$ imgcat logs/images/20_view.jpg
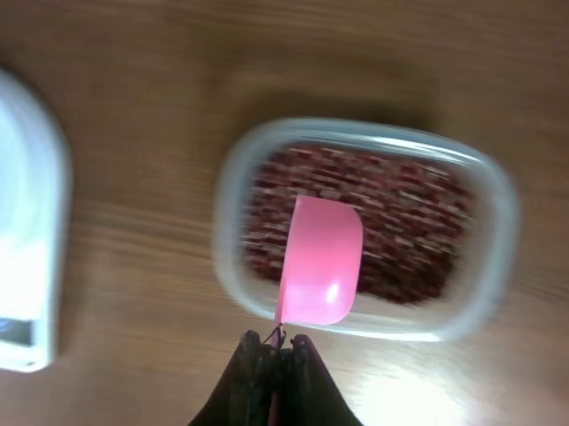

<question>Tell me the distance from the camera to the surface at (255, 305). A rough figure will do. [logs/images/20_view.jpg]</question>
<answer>about 0.22 meters</answer>
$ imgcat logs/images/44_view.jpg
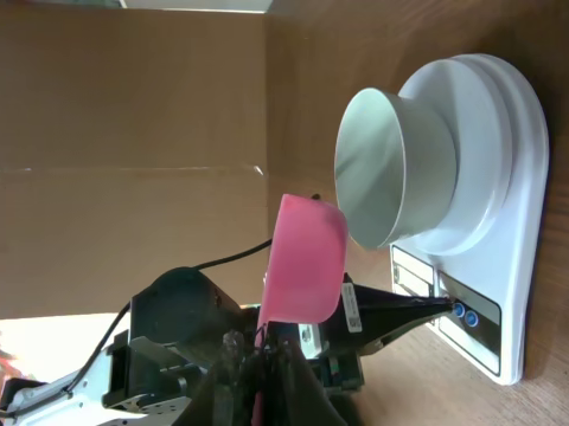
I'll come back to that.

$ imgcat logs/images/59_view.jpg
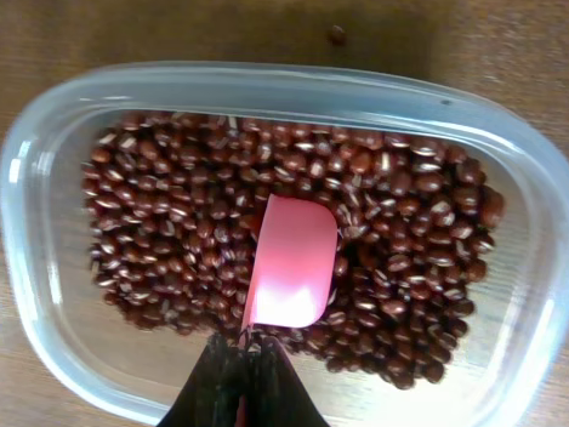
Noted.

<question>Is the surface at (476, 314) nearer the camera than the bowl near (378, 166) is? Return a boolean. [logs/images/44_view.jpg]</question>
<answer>true</answer>
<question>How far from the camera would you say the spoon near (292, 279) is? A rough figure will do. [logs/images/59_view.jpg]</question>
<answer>about 0.13 meters</answer>
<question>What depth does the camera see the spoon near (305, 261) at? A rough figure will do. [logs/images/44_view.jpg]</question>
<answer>about 0.21 meters</answer>
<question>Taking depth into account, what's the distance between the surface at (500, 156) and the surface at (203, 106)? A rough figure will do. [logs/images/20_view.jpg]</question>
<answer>about 0.22 meters</answer>
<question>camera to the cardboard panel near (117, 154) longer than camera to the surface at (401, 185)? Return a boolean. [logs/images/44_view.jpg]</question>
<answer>true</answer>
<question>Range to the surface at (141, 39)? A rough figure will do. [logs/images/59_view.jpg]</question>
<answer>about 0.16 meters</answer>
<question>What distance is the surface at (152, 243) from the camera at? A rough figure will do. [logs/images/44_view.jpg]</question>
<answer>about 1.05 meters</answer>
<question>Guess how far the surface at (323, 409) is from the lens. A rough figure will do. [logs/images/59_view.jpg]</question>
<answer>about 0.22 meters</answer>
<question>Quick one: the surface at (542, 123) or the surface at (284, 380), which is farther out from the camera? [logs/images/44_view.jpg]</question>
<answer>the surface at (542, 123)</answer>
